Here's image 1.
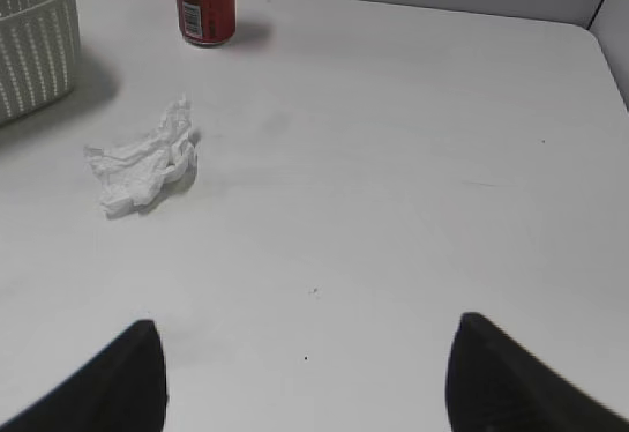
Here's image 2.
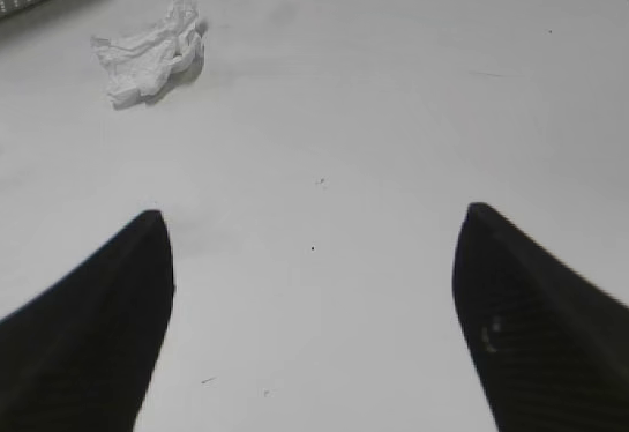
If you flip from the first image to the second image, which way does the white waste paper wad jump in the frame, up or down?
Up
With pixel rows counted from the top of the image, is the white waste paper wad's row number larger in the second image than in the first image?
No
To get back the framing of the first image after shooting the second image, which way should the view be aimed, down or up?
Up
